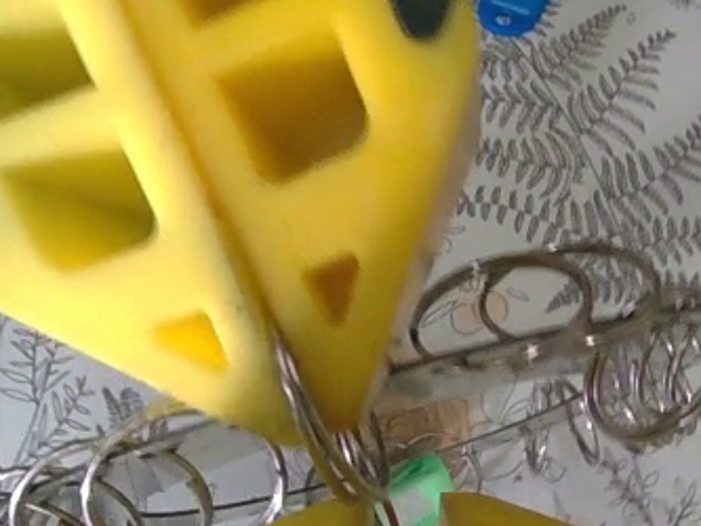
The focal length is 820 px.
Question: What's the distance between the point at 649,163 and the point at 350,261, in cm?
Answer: 21.2 cm

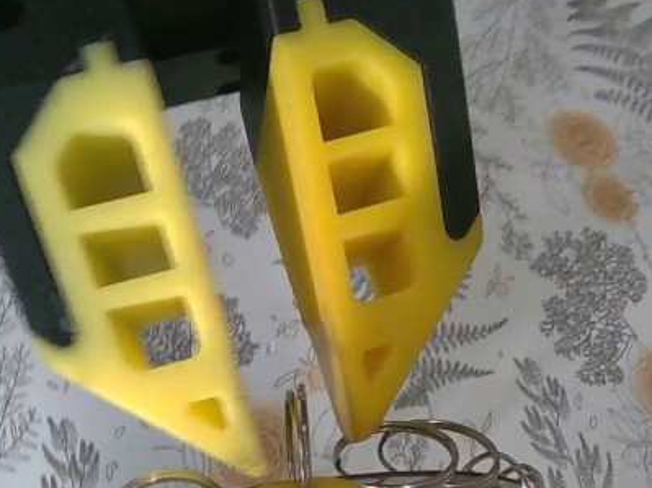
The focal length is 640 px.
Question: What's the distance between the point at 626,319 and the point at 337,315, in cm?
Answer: 26.2 cm

